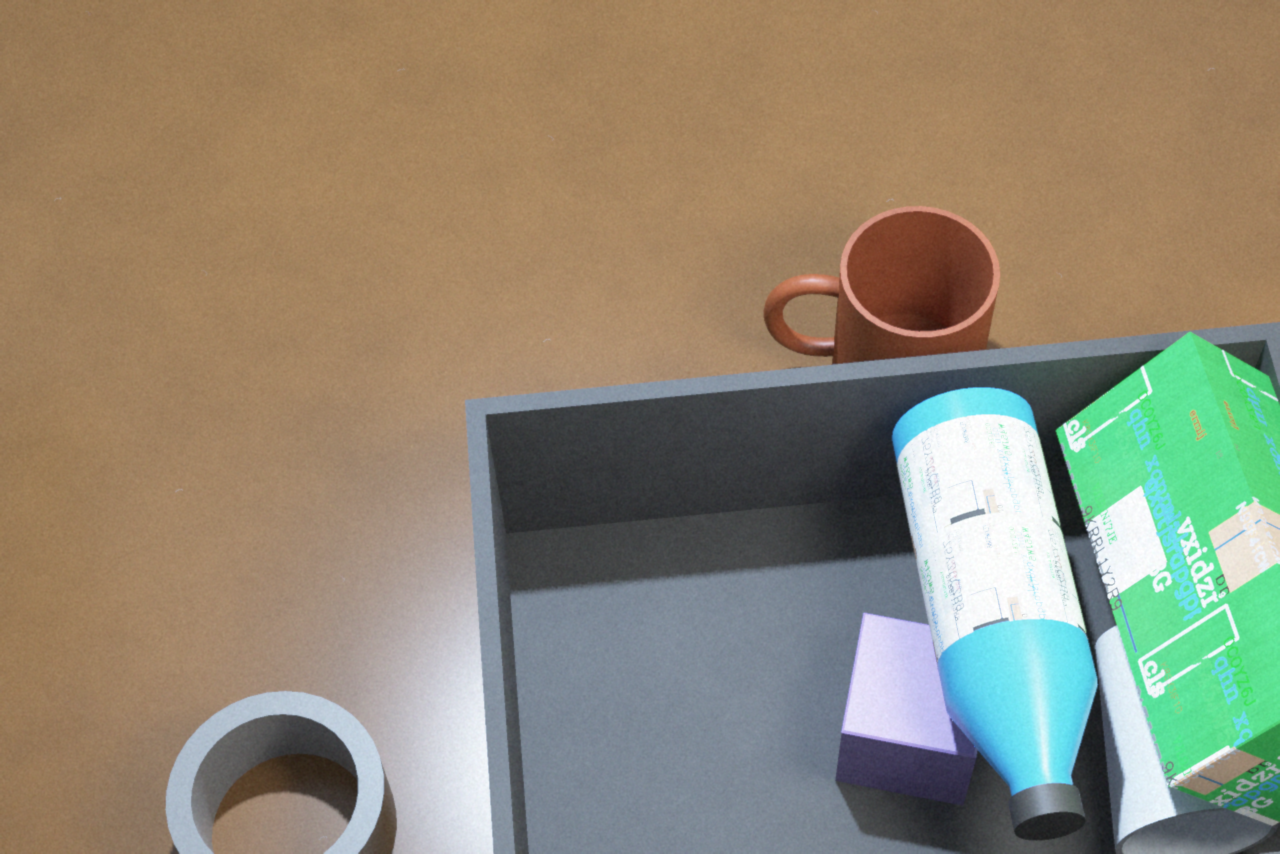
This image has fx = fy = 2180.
How far is the mug near (901, 290) from the bottle near (999, 596)?
(A) 16 centimeters
(B) 25 centimeters
(B) 25 centimeters
How far back from the lens is the mug near (901, 290)?
(A) 54 centimeters
(B) 114 centimeters
(B) 114 centimeters
Which object lies further away from the lens, point (799, 97) or the block near (901, 718)?
(A) point (799, 97)
(B) the block near (901, 718)
(A) point (799, 97)
